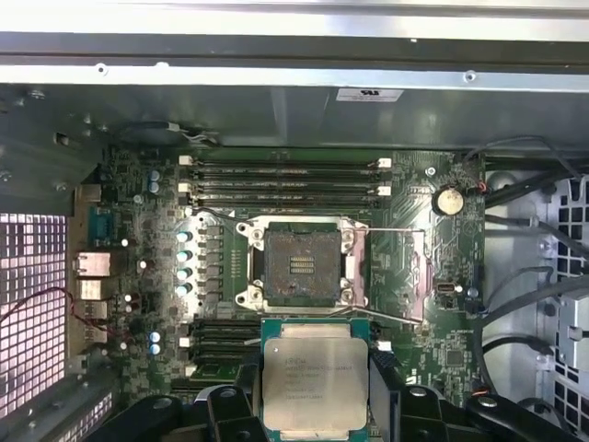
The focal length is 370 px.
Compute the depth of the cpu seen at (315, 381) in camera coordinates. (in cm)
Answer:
14.9 cm
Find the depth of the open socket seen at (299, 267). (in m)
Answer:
0.283 m
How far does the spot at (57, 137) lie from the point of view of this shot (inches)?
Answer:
7.7 in
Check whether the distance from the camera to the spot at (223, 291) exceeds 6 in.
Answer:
Yes
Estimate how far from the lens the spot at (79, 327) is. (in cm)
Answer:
26.4 cm
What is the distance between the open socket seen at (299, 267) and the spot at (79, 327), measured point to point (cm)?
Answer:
16.7 cm
